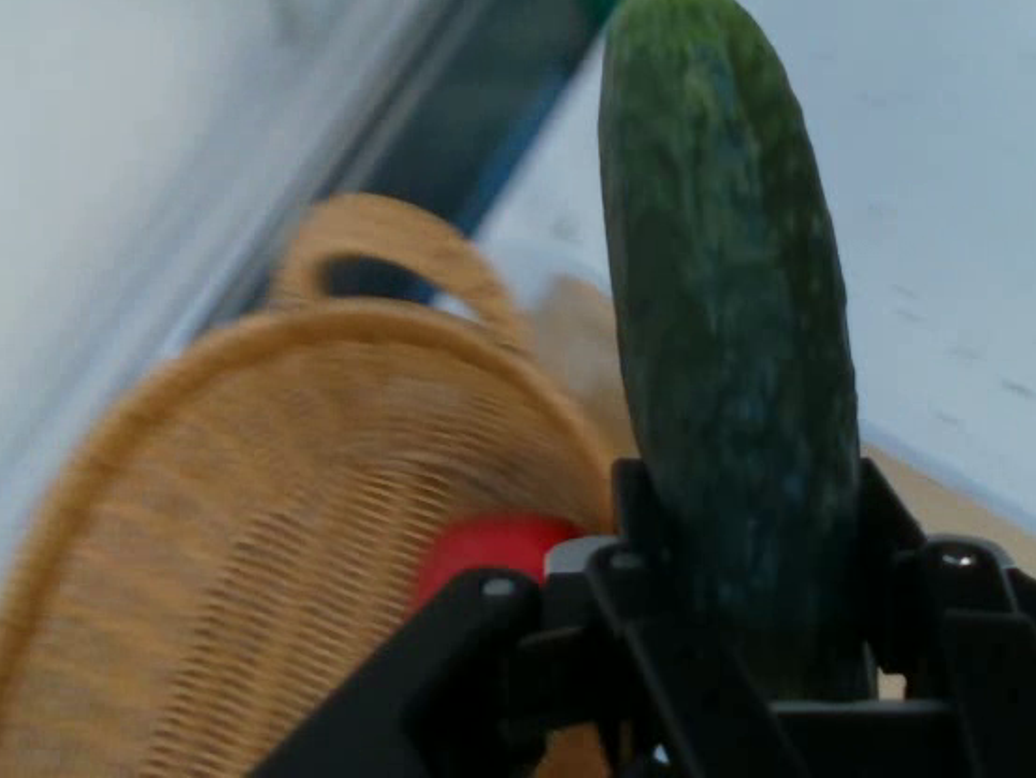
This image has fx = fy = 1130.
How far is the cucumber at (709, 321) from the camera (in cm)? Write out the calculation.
Actual span ≈ 3.2 cm
Endpoints: (618, 332), (845, 306)
Apparent span = √((845 − 618)² + (332 − 306)²) = 228 px
Distance from the camera = focal length × actual span / apparent span = 1130 × 3.2 / 228 = 15.9 cm
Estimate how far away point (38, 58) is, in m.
0.527
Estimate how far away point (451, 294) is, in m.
0.443
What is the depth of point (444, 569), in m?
0.407
